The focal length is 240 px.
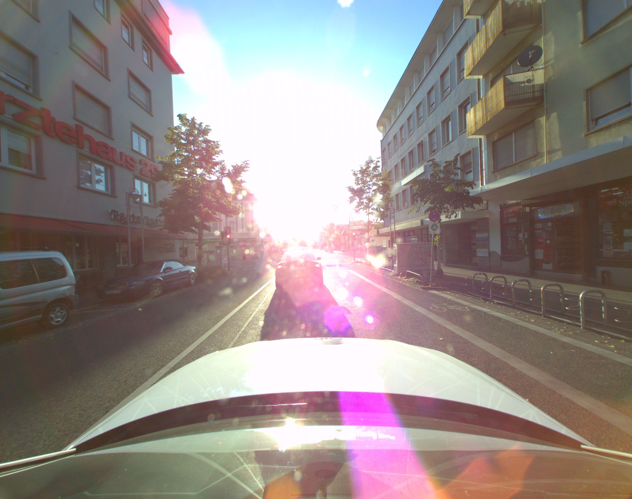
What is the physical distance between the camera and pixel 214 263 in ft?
54.2

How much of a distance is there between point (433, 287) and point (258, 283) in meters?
7.23

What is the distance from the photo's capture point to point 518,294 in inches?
269

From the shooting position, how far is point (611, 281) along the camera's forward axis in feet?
24.6

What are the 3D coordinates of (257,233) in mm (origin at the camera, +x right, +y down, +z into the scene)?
(-12329, -2832, 46378)

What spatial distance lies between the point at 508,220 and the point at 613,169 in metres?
4.18

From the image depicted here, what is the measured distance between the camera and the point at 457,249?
16379 mm

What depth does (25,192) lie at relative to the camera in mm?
8694

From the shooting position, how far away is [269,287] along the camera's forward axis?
9.54 meters

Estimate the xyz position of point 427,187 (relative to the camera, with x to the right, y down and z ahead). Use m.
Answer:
(4.47, -2.49, 9.84)

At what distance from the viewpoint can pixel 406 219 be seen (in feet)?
73.2

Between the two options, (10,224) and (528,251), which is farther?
(528,251)

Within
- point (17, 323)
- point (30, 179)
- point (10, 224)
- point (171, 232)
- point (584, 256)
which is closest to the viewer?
point (17, 323)

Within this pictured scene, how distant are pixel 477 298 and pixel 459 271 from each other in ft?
20.6

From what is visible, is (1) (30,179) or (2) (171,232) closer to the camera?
(1) (30,179)

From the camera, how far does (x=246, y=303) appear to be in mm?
6817

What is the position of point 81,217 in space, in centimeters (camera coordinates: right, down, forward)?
(-1088, -138, 1076)

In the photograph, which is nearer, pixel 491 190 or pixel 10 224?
pixel 10 224

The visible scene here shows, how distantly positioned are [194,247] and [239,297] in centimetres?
3934

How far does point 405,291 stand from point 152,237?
12961mm

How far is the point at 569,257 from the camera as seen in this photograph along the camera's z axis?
1025 cm

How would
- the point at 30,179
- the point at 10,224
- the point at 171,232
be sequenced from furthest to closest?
the point at 171,232 → the point at 30,179 → the point at 10,224

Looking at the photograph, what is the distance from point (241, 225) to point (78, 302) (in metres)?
40.5
